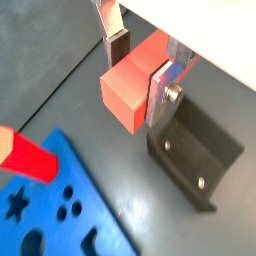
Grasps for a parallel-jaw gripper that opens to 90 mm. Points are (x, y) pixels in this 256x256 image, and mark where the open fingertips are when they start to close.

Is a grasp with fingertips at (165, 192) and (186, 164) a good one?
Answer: Yes

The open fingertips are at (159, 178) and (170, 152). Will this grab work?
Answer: Yes

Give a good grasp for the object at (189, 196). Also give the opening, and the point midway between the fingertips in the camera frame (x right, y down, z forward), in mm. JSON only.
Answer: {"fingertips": [[168, 184], [179, 168]], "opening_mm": 29, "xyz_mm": [83, 60, 264]}

